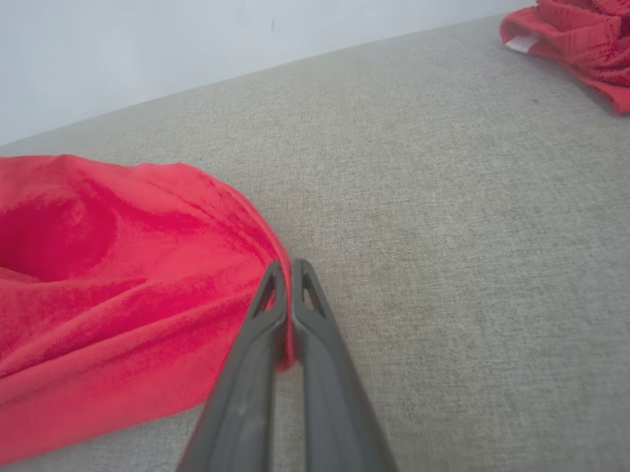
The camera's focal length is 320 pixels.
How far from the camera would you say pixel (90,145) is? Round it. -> 28 centimeters
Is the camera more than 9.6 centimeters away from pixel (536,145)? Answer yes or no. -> yes
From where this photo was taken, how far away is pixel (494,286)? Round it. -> 13 centimeters
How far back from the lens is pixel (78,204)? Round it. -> 18 centimeters
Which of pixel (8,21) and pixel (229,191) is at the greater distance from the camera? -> pixel (8,21)
